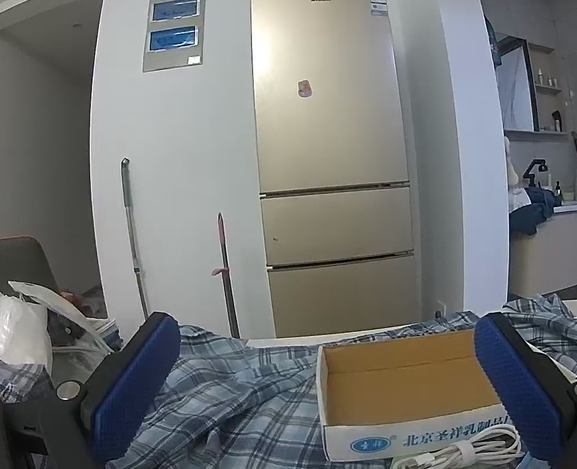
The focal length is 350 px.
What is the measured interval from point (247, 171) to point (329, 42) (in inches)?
29.52

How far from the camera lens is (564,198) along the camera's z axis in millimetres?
1659

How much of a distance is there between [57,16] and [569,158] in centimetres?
383.6

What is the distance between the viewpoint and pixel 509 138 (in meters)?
1.688

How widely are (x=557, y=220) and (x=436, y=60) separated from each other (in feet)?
3.062

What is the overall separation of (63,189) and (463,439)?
12.098 feet

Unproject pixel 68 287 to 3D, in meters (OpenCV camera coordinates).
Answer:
(-2.162, 0.542, 2.954)

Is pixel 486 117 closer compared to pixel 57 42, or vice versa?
pixel 486 117

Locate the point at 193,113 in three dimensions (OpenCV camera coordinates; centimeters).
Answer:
(-48.5, -58.8, 164.1)

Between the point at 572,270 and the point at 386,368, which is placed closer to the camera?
the point at 386,368

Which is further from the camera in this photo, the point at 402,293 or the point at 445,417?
the point at 402,293

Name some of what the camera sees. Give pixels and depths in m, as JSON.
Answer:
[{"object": "plaid cloth", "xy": [225, 457], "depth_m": 0.276}]

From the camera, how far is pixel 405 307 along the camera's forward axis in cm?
123.0

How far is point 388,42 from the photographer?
44.94 inches

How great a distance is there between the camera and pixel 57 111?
111.62 inches

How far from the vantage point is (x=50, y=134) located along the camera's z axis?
274.9 cm

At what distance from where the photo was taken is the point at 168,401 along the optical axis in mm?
344

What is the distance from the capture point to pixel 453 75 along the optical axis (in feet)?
4.037
